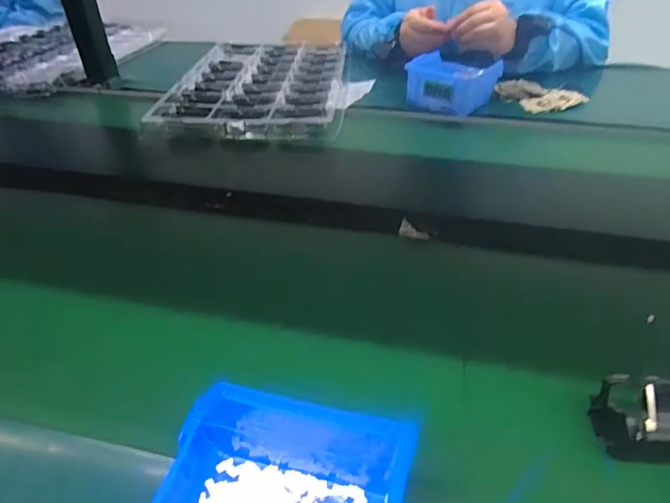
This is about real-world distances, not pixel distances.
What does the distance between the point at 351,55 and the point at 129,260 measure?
633 millimetres

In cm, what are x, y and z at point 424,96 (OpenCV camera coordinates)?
(14.7, -25.3, 78.4)

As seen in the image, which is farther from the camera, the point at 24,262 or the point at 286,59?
the point at 286,59

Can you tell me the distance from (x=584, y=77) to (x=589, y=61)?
3.1 centimetres

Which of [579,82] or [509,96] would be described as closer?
[509,96]

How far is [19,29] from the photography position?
1.16m

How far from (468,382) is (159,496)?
0.23 meters

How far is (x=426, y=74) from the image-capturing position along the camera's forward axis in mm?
776

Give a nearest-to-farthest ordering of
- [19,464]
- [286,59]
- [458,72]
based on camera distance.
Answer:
[19,464]
[458,72]
[286,59]

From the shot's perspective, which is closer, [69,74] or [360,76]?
[69,74]

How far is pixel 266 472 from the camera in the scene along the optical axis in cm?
30.9

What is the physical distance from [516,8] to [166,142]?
2.450 ft

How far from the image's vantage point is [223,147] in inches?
29.65

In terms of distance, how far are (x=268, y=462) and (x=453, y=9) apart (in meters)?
0.98

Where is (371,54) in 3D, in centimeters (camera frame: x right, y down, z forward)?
(7.6, -41.1, 100.5)

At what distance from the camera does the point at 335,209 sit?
566 mm

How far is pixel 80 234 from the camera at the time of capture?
780 mm

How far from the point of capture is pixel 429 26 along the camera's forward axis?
0.87m

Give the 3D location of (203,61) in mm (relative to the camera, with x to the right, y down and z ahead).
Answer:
(-270, -391, 994)

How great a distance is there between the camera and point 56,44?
1080mm

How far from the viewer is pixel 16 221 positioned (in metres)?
0.71

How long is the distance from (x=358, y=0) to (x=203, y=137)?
22.33 inches

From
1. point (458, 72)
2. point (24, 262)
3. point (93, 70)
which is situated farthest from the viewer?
point (93, 70)
